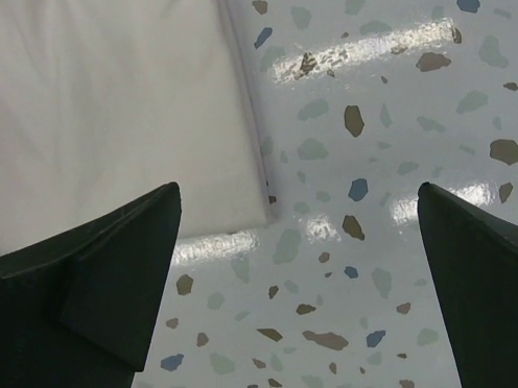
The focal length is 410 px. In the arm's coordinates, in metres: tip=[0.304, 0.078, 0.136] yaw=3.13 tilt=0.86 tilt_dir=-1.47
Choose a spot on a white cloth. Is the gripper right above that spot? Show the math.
White cloth: at (101, 86)
Going straight down, the gripper lands at: (324, 167)
Gap right in the picture ≈ -0.147 m
Gap up in the picture ≈ 0.054 m
Picture right, in the arm's axes = (cos(yaw), sin(yaw)) = (cos(3.13), sin(3.13)) = (-1.000, 0.012)
Picture up, in the arm's axes = (-sin(yaw), cos(yaw)) = (-0.012, -1.000)
Move = gap right * picture right + gap up * picture up = -0.147 * (-1.000, 0.012) + 0.054 * (-0.012, -1.000) = (0.146, -0.056) m
New position = tip + move = (0.304, 0.078) + (0.146, -0.056) = (0.450, 0.022) m
Distance to move = sqrt(0.146^2 + (-0.056)^2) = 0.156 m
Lined up (within 0.02 m)? 0.156 >= 0.02, so no
